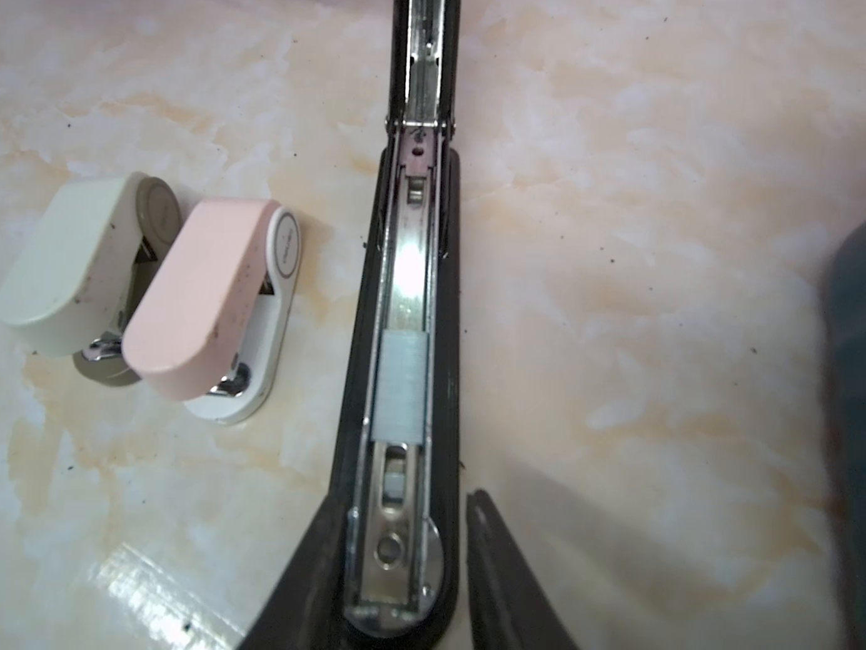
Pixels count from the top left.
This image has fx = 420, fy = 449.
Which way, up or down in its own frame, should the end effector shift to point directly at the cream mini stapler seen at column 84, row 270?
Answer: Up.
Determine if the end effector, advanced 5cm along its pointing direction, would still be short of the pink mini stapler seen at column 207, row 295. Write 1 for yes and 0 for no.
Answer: 0
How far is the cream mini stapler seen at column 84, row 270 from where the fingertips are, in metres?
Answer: 0.102m.
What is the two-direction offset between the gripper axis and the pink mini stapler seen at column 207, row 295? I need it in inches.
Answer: 1.9in to the left, then 1.3in up.
